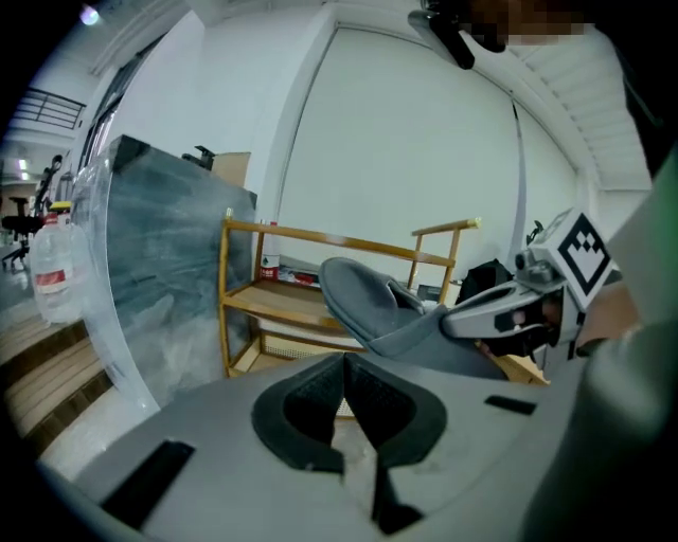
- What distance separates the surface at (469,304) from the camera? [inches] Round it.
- Around 6 inches.
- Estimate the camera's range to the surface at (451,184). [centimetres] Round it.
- 77 centimetres from the camera.
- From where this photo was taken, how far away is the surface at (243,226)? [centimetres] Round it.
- Estimated at 37 centimetres.
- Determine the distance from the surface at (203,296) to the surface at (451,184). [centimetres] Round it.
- approx 127 centimetres
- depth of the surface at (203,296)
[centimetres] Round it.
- Roughly 36 centimetres.
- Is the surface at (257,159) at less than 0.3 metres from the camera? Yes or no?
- no
